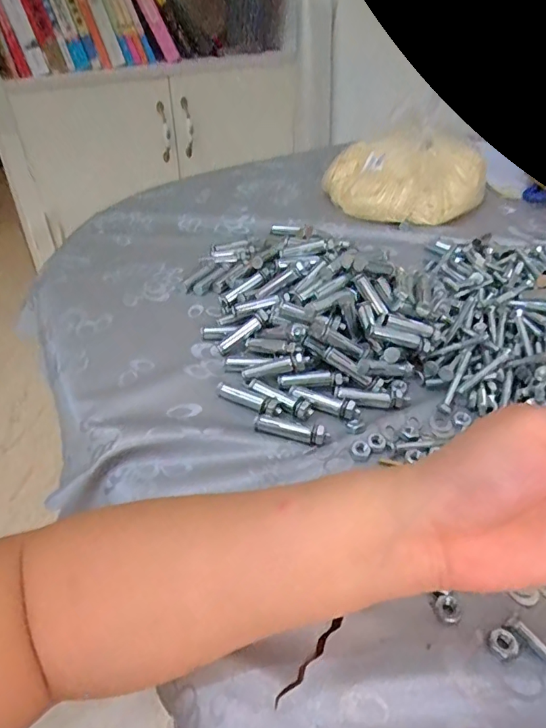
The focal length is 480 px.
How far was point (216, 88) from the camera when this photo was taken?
123.0cm

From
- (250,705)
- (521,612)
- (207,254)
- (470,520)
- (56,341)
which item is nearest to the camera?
(470,520)

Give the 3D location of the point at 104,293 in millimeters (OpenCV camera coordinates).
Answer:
(-165, -69, 470)

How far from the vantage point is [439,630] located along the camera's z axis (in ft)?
0.81

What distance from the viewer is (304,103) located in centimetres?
135.2

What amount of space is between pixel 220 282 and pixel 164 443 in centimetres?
21.1

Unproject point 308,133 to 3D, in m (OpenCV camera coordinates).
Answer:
(0.103, -0.674, 1.404)

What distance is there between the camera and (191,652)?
211mm

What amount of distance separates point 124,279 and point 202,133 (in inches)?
37.65

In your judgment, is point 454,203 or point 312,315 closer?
point 312,315

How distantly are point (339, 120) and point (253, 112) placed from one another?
0.864ft

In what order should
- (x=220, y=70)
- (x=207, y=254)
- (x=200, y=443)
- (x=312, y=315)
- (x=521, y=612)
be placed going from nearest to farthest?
(x=521, y=612)
(x=200, y=443)
(x=312, y=315)
(x=207, y=254)
(x=220, y=70)

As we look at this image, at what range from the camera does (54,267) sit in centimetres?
51.0

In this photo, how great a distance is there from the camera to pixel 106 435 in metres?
0.34

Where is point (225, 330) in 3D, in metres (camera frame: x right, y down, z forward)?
(-0.041, -0.030, 0.424)

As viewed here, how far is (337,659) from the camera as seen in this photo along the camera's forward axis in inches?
9.27

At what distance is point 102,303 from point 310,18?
1133 mm

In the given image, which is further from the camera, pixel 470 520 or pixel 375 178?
pixel 375 178

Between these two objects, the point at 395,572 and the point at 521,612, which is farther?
the point at 521,612

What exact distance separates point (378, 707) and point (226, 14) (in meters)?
1.52

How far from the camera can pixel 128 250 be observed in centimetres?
55.5

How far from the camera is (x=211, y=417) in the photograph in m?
0.36

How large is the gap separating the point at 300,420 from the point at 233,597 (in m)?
0.17
